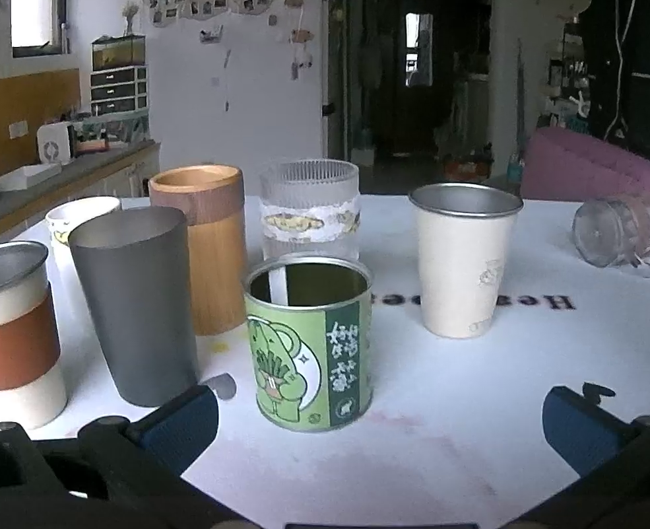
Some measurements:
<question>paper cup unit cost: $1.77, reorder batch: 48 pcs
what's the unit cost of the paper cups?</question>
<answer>$1.77 each</answer>
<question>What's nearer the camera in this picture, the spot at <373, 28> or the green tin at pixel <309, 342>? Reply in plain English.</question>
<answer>Of the two, the spot at <373, 28> and the green tin at pixel <309, 342>, the one nearest the camera is the green tin at pixel <309, 342>.</answer>
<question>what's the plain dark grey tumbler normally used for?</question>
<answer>It's normally used for holding drinks.</answer>
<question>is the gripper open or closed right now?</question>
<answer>It's open, with the two jaws well apart.</answer>
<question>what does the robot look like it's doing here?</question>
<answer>Probably picking up or sorting cups</answer>
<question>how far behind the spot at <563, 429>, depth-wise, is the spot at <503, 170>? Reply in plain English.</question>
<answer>The front-to-back separation from the spot at <563, 429> back to the spot at <503, 170> is 2.6 metres.</answer>
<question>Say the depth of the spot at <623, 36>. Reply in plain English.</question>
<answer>Relative to the camera, the spot at <623, 36> sits at a depth of 1.0 metres.</answer>
